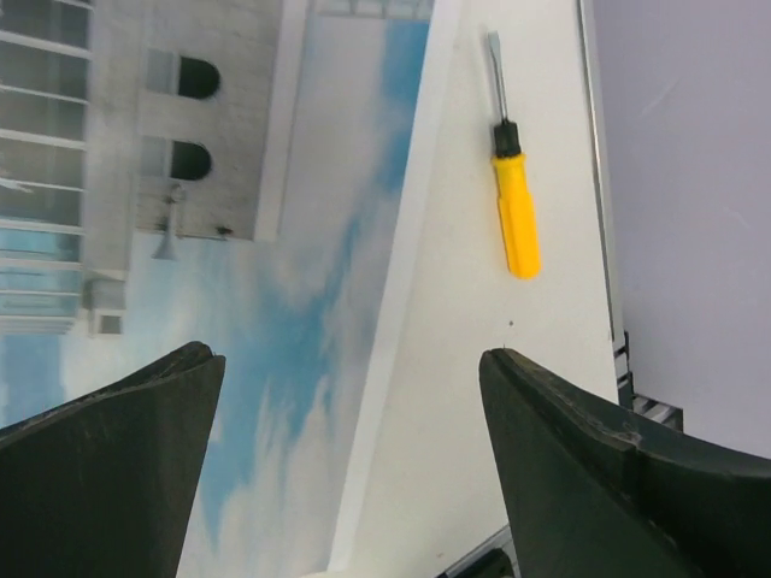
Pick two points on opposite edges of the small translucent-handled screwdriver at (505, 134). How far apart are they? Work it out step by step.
Actual span ≈ 14.6 cm
Endpoints: (491, 34), (526, 278)
Span in the image = sqrt((526 - 491)^2 + (278 - 34)^2) = 246 px
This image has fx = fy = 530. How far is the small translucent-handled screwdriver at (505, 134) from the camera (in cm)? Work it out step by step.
Depth = focal length * actual span / span in the image = 530 * 14.6 / 246 = 31.5 cm
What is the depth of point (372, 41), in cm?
25.9
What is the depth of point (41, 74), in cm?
20.4
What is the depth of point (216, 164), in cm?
24.3
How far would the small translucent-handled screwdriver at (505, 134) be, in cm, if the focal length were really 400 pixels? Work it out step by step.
Depth = focal length * actual span / span in the image = 400 * 14.6 / 246 = 23.7 cm
